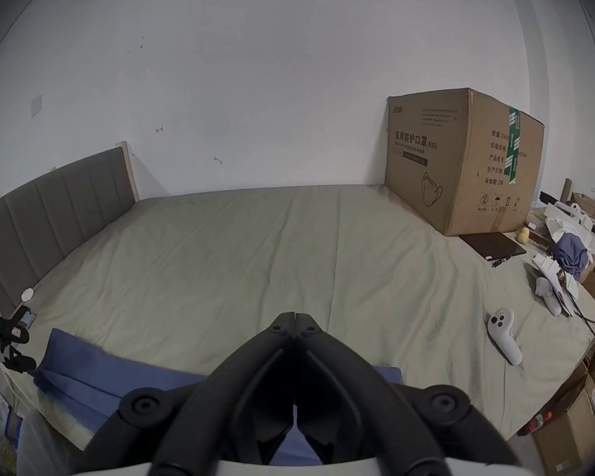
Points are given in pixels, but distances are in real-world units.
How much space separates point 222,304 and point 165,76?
3.936 ft

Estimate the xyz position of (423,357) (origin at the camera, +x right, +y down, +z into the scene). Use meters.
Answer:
(0.216, 0.207, 0.297)

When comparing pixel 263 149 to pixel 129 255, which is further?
pixel 263 149

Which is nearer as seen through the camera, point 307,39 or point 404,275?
point 404,275

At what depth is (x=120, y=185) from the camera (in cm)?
92.4

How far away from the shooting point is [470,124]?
0.453 m

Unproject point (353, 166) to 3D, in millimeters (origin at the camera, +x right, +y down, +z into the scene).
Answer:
(307, -390, 1115)

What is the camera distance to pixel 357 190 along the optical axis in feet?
3.442

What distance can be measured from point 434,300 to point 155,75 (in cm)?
153.2

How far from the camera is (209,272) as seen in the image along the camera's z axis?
1.695 feet

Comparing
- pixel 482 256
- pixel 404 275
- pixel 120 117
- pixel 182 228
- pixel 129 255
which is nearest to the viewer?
pixel 404 275

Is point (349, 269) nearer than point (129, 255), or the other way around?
point (349, 269)

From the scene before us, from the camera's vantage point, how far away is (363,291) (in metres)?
0.450

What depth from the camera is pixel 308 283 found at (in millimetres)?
478

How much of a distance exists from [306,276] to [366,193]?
675mm

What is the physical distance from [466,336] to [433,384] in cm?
13.3

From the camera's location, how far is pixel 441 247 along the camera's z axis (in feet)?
1.906

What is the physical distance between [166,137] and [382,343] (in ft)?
4.315

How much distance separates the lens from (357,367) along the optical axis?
0.215 feet

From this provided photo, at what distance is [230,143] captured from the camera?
3.367 ft

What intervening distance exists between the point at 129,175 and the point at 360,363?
1462 millimetres

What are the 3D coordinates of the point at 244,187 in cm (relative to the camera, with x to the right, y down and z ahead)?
(-29.5, -28.0, 115.0)

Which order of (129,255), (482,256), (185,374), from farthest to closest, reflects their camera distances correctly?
(129,255)
(482,256)
(185,374)
